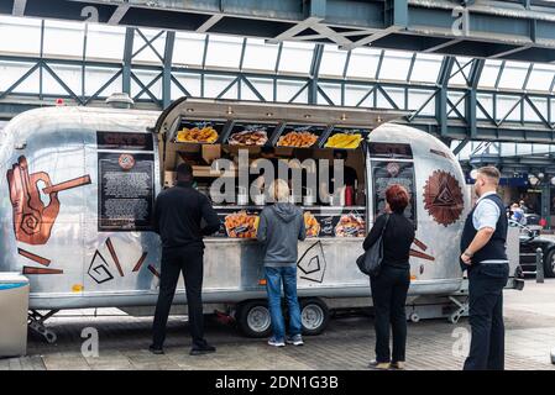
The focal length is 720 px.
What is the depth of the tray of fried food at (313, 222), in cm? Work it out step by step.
Edges: (309, 211), (312, 237)
Real size ~ 33.8 cm
Size in the image = sqrt((312 - 309)**2 + (237 - 211)**2) = 26 px
Depth = focal length * real size / size in the image = 720 * 33.8 / 26 = 936.0 cm
